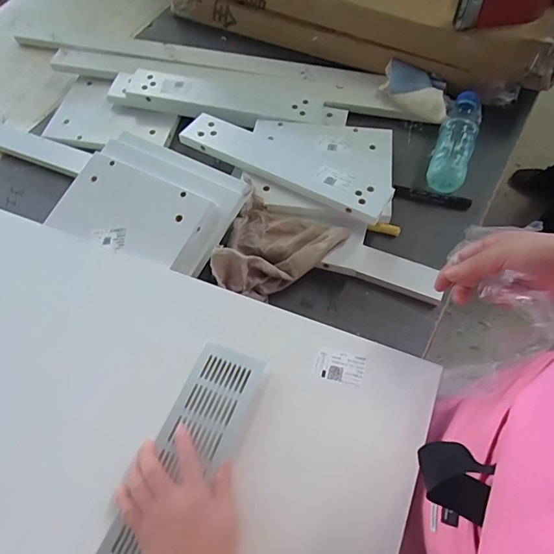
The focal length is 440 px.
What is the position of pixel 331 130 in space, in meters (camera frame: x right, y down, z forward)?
(0.096, -0.256, 0.778)

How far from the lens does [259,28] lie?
0.919 metres

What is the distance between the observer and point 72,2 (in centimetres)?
107.0

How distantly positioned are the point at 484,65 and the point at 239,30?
1.630ft

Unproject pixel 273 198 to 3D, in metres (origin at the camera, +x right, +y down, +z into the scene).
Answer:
(-0.006, -0.123, 0.692)

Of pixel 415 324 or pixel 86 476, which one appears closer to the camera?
pixel 86 476

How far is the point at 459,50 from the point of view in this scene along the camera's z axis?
0.765 metres

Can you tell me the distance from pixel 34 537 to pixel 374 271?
52.8 cm

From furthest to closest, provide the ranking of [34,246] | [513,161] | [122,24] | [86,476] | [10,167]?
[513,161], [122,24], [10,167], [34,246], [86,476]

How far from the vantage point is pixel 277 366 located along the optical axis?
0.507m

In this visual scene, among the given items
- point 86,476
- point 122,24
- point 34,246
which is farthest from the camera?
point 122,24

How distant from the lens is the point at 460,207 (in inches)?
28.55

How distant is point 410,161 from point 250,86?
0.320 metres

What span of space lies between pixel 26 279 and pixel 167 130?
381 mm

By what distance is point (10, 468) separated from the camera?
1.691 feet

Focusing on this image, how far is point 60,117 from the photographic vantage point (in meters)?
0.835

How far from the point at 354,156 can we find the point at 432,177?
0.134 meters

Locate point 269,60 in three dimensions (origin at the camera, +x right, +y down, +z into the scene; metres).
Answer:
(-0.015, -0.433, 0.888)

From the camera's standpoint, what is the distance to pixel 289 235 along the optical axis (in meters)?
0.671

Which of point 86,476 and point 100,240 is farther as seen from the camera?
point 100,240

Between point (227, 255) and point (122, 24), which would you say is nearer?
point (227, 255)

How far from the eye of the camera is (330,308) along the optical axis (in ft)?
2.166

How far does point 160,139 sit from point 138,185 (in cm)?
19.5
